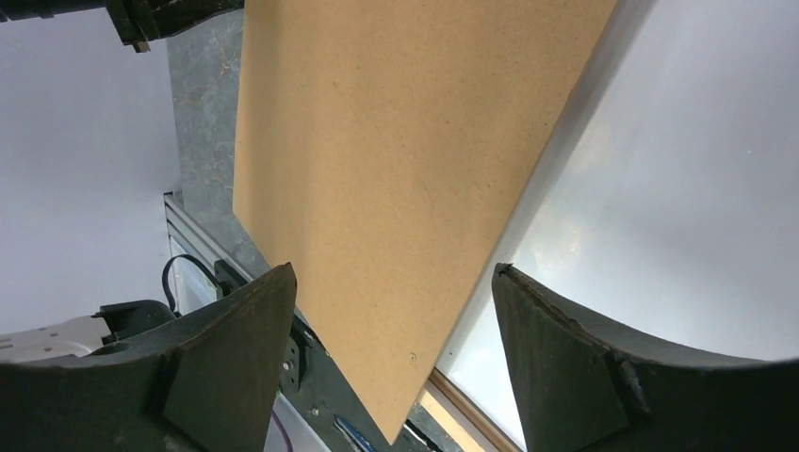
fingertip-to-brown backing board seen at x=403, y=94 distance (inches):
5.1
